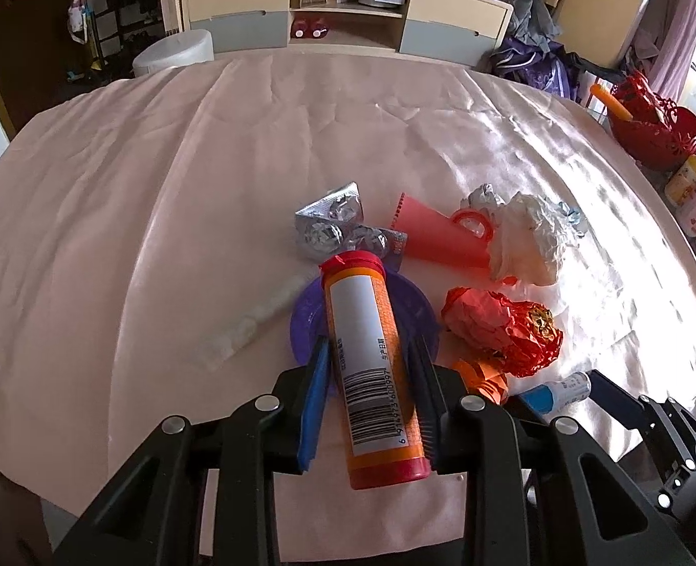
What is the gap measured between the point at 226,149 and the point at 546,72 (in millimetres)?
1581

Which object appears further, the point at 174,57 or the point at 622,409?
the point at 174,57

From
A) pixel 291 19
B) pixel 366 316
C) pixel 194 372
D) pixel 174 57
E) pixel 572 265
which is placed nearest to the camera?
pixel 366 316

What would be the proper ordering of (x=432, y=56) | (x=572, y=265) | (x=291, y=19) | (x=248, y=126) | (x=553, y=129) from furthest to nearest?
(x=432, y=56), (x=291, y=19), (x=553, y=129), (x=248, y=126), (x=572, y=265)

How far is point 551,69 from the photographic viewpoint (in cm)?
102.5

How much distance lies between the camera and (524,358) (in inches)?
5.22

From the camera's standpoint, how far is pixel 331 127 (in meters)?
0.264

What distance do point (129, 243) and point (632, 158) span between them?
2.188 feet

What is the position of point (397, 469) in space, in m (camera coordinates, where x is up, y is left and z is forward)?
(-0.061, -0.015, 0.089)

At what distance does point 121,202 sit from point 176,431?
8.62 inches

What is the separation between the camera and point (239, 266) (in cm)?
18.6

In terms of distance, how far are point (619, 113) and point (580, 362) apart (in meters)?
0.446

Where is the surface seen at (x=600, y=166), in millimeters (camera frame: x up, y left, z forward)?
(148, -327, 293)

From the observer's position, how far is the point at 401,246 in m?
0.171

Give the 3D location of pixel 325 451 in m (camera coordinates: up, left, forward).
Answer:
(-0.083, 0.012, 0.139)

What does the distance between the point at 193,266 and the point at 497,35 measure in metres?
1.597

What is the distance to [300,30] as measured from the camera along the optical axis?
1.097 metres

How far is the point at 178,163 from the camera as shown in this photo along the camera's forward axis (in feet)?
0.739

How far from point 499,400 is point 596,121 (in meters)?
0.541

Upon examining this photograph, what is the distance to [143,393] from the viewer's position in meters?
0.140

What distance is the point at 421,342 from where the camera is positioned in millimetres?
114

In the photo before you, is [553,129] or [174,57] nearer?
[553,129]
